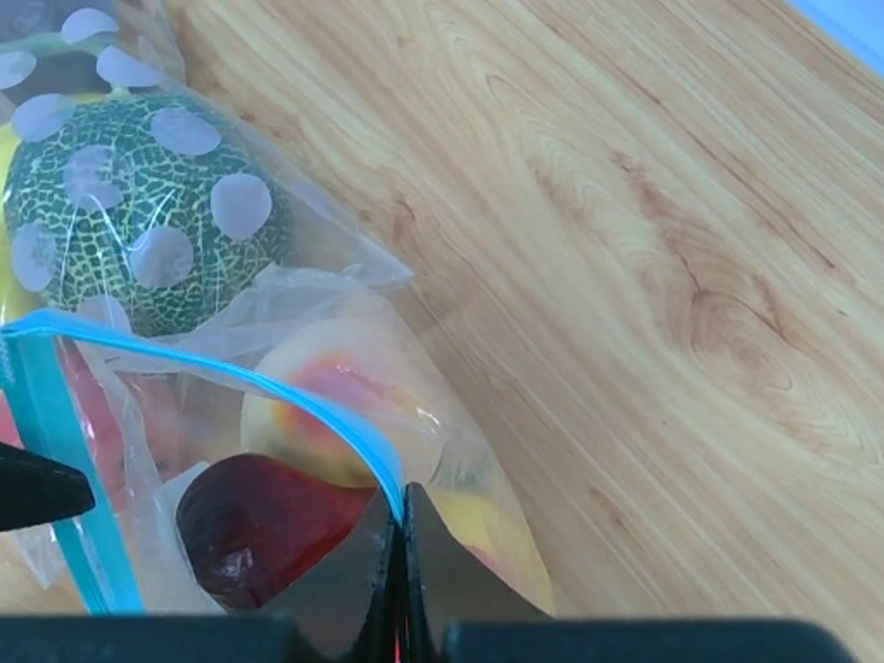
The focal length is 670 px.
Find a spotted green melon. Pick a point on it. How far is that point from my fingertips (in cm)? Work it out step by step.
Where the fingertips would meet: pixel (402, 503), depth: about 14.9 cm
Spotted green melon: pixel (144, 206), depth: about 24.3 cm
Forward = object depth - fingertip depth = 24.3 - 14.9 = 9.4 cm
Right of the fingertips: about -9.5 cm
Down from the fingertips: about -9.5 cm
Straight-line distance = sqrt(forward^2 + right^2 + down^2) = sqrt(9.4^2 + (-9.5)^2 + (-9.5)^2) = 16.4 cm
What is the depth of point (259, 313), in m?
0.267
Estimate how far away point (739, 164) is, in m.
0.344
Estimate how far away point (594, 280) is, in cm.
34.0
